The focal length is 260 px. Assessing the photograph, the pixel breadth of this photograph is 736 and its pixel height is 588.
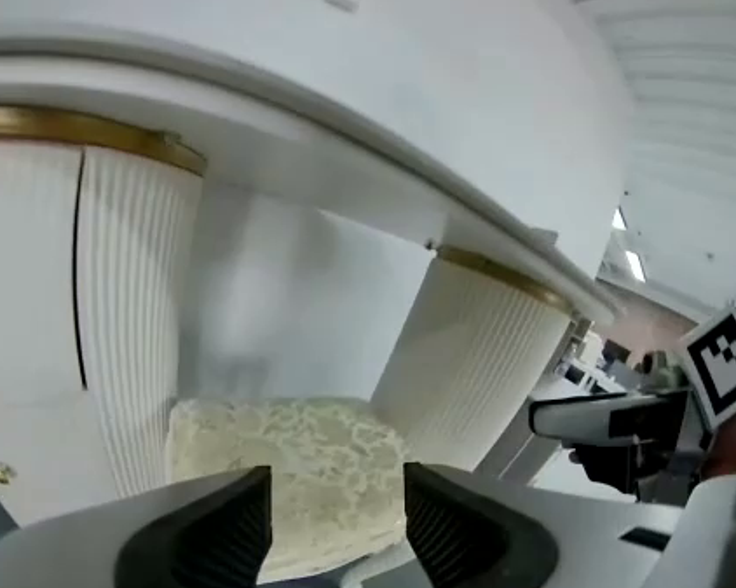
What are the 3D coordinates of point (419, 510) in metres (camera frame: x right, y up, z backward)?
(0.021, -0.076, -0.075)

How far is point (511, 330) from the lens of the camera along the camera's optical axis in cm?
37.2

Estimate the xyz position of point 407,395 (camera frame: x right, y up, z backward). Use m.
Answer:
(0.073, -0.180, -0.449)

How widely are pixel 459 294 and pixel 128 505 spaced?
1.403ft

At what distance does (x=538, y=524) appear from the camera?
0.146 feet

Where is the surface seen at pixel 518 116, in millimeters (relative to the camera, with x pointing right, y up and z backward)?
(634, 755, -963)

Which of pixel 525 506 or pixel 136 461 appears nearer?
pixel 525 506

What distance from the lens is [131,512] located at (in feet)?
0.123

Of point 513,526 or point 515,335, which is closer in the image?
point 513,526

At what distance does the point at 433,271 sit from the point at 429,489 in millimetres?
413

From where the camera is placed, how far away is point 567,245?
130.7 centimetres

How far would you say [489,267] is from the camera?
38.4cm

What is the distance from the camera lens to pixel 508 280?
370mm

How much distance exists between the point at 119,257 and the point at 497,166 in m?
1.177

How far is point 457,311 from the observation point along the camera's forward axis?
40.8 cm

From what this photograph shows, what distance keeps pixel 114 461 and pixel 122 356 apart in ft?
0.526

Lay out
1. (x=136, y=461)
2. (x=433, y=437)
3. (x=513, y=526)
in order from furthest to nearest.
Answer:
1. (x=433, y=437)
2. (x=136, y=461)
3. (x=513, y=526)

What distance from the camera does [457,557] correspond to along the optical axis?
5.4cm

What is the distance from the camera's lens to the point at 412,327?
479 mm

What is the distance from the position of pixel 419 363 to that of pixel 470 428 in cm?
14.1

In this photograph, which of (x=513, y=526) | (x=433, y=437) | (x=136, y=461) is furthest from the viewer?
(x=433, y=437)

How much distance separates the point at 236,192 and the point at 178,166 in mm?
362

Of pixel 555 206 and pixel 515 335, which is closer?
pixel 515 335
